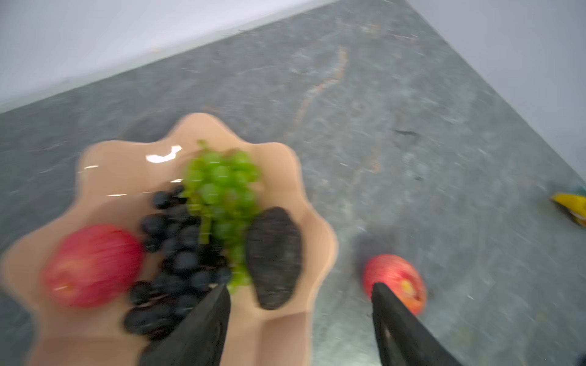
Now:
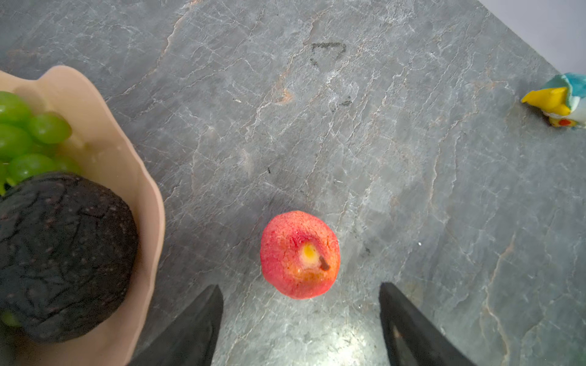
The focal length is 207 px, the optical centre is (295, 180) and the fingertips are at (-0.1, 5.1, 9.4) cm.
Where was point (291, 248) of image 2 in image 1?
[395, 280]
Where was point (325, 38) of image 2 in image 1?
[404, 127]
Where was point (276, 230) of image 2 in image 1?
[384, 266]
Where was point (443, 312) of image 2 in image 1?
[487, 356]
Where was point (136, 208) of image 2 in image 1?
[301, 233]
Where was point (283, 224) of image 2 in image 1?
[389, 263]
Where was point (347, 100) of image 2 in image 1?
[419, 176]
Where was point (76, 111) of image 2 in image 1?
[271, 167]
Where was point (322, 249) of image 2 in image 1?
[416, 286]
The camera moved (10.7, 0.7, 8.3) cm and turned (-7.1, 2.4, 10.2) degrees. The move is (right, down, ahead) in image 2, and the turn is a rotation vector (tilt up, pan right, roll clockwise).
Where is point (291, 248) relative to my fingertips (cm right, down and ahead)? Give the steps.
In image 1: (395, 280)
Lens distortion: small
Corrected for the turn = (395, 280) rotated by (7.1, -2.4, -10.2) degrees = (393, 232)
Parallax in x = 393 - 291 = 102 px
Pixels from centre = 393 - 295 = 98 px
Depth = (focal length × move right - pixels from centre × move ahead) / parallax = (207 × 10.7 - 98 × 8.3) / 102 = (2214.9 - 813.4) / 102 = 1401.5 / 102 = 13.7 cm
Right of the camera ≈ -0.3 cm
Down from the camera ≈ 4.2 cm
Offset = (right, down, depth) - fingertips = (-0.3, 4.2, 13.7) - (-0.1, 5.1, 9.4) = (-0.2, -0.9, 4.3) cm
Would closing now pinch that exact spot? no
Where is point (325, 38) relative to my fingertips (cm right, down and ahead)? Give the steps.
In image 1: (404, 127)
Lens distortion: small
Corrected for the turn = (404, 127) rotated by (7.1, -2.4, -10.2) degrees = (384, 82)
Parallax in x = 384 - 325 = 59 px
Pixels from centre = 384 - 295 = 89 px
Depth = (focal length × move right - pixels from centre × move ahead) / parallax = (207 × 10.7 - 89 × 8.3) / 59 = (2214.9 - 738.7) / 59 = 1476.2 / 59 = 25.0 cm
Right of the camera ≈ 3.6 cm
Down from the camera ≈ -16.1 cm
Offset = (right, down, depth) - fingertips = (3.6, -16.1, 25.0) - (-0.1, 5.1, 9.4) = (3.7, -21.2, 15.6) cm
Would closing now pinch that exact spot? no
